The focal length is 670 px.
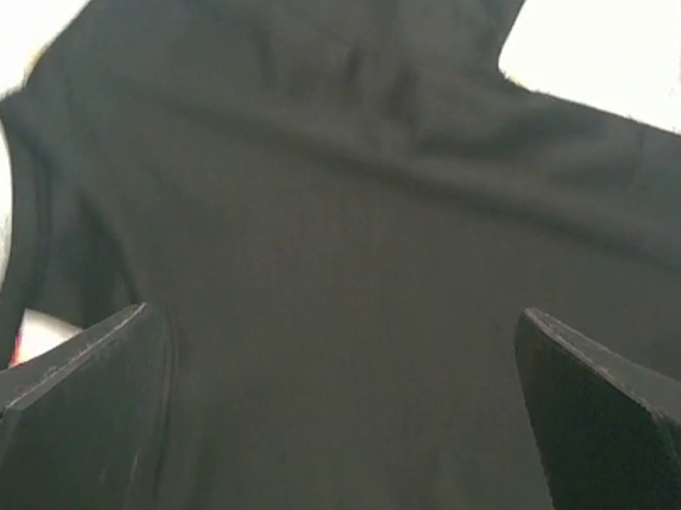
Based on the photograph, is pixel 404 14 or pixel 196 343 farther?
pixel 404 14

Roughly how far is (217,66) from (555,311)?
21.3 cm

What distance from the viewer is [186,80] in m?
0.283

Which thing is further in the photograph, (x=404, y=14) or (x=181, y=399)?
(x=404, y=14)

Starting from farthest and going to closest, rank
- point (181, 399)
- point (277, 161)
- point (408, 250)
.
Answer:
point (408, 250) > point (277, 161) > point (181, 399)

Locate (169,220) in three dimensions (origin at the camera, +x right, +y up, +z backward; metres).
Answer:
(-0.069, 0.014, -0.269)

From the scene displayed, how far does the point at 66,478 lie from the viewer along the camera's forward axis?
4.01 inches

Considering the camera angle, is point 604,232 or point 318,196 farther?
point 604,232

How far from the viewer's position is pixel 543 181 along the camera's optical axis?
36.8cm

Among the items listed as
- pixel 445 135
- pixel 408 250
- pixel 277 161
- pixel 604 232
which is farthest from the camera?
pixel 604 232

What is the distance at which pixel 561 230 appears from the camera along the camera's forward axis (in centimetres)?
36.8

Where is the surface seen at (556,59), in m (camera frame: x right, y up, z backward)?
(0.129, 0.117, -0.392)

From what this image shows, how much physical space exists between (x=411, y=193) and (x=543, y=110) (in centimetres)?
11.0

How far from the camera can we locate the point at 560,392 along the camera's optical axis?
120 millimetres

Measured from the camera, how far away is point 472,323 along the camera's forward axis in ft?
1.076

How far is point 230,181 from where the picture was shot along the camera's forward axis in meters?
0.284

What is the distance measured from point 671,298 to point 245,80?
11.15 inches

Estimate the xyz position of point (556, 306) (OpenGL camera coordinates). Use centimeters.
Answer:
(11.6, -2.7, -35.5)

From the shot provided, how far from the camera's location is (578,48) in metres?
0.403

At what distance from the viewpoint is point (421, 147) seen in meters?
0.334

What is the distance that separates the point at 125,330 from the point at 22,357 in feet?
0.430

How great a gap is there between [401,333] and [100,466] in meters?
0.205
